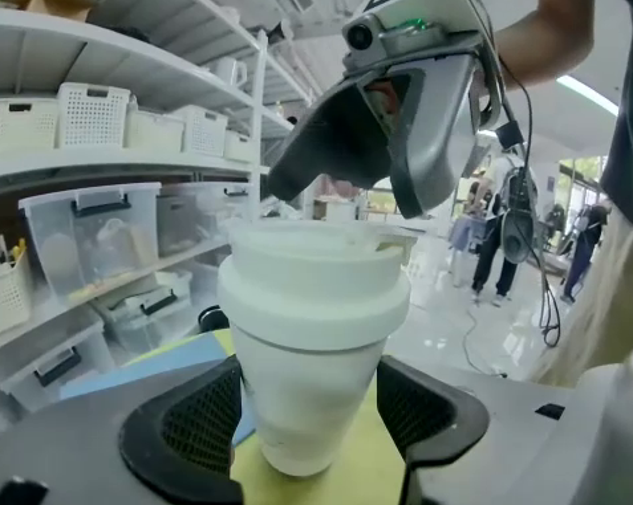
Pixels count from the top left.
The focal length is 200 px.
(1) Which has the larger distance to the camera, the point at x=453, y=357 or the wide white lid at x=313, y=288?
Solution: the point at x=453, y=357
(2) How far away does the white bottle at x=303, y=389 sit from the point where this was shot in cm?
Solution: 7.4 cm
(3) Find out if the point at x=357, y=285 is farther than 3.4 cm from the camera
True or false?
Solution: true
